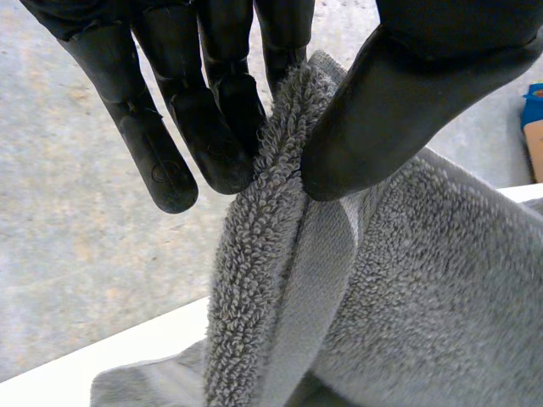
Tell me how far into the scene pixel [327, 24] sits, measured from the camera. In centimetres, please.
About 85.9 cm.
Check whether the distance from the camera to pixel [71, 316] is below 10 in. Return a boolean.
false
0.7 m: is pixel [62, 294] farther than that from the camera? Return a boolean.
false
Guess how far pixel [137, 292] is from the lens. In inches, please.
Somewhere near 22.7 in.
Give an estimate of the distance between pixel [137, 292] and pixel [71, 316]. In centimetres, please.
Around 10.2 cm, point to point.
